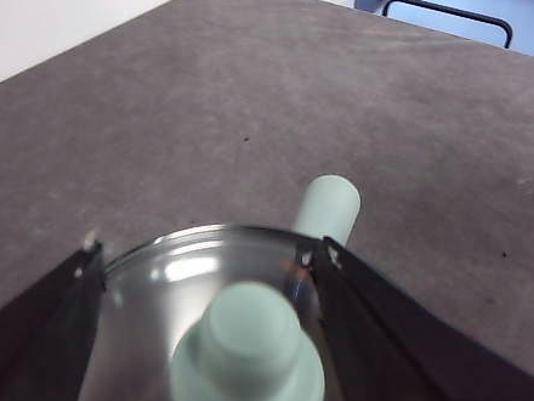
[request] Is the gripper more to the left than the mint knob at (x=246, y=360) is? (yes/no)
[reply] yes
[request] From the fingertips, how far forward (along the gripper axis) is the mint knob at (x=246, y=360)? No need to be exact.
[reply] 1 cm
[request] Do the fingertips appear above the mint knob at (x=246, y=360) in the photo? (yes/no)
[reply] yes
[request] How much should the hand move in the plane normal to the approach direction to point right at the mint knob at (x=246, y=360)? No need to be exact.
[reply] 1 cm to the right, 5 cm down
